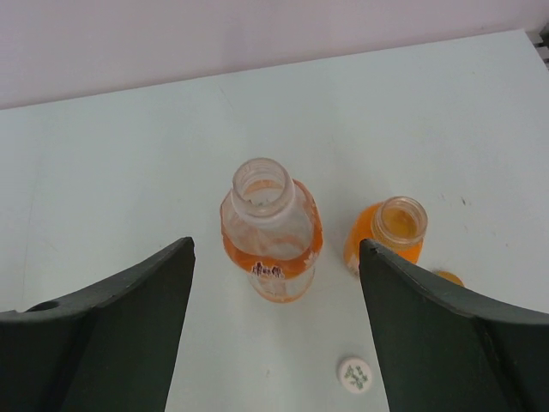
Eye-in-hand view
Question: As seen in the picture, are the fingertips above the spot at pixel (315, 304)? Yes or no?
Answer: yes

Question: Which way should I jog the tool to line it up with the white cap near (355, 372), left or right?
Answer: right

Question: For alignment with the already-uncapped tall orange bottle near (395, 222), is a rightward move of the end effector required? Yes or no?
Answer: yes

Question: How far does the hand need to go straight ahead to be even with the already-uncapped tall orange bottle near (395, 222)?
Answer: 2.8in

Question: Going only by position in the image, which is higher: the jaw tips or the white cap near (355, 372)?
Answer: the jaw tips

